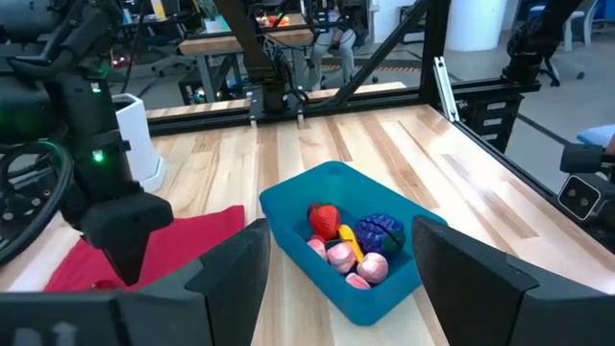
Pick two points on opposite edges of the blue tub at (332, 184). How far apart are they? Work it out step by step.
Physical size ≈ 19.3 cm
Edge pixels: (304, 173), (414, 289)
Size in the image = √((414 - 304)² + (289 - 173)²) = 160 px
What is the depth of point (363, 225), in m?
0.361
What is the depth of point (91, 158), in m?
0.270
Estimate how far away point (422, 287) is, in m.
0.327
